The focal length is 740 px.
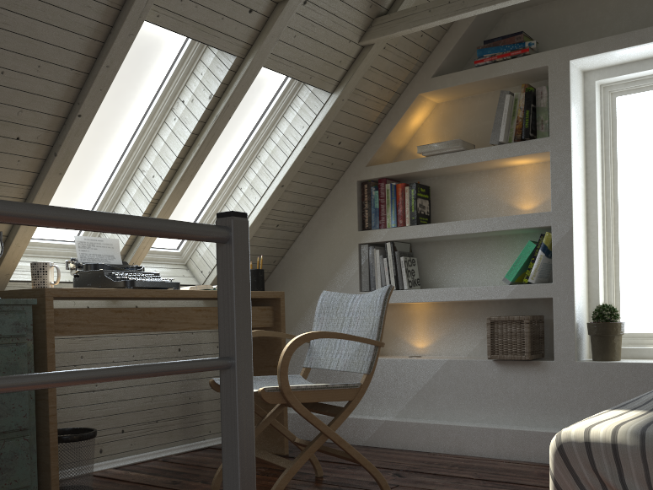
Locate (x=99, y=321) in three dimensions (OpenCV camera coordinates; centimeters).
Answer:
(-86, 29, 280)

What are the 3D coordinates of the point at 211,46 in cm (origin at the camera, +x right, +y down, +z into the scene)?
(-43, -74, 289)

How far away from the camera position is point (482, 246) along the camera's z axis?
3755 mm

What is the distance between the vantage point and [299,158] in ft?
11.9

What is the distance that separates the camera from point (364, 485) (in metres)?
2.87

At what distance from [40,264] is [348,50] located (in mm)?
1608

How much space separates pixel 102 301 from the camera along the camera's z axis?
3422 millimetres

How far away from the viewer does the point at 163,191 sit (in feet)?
10.7

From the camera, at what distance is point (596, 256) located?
3.42 metres

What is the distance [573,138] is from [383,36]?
3.11ft

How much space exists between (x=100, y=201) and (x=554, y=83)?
2092 millimetres

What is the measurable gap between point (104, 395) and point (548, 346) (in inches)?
83.0

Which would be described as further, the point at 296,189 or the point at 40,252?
the point at 296,189

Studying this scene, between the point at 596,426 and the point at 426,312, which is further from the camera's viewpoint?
the point at 426,312

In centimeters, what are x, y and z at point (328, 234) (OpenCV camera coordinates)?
(1, -5, 407)

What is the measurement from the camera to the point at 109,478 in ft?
10.3

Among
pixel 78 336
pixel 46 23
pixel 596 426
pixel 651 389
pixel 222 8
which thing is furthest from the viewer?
pixel 78 336

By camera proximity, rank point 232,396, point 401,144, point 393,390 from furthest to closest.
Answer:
1. point 401,144
2. point 393,390
3. point 232,396

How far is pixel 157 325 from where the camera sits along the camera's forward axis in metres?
3.03

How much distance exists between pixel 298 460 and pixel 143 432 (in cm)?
136

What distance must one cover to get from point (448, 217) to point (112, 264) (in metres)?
1.71

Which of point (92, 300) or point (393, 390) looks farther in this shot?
point (393, 390)
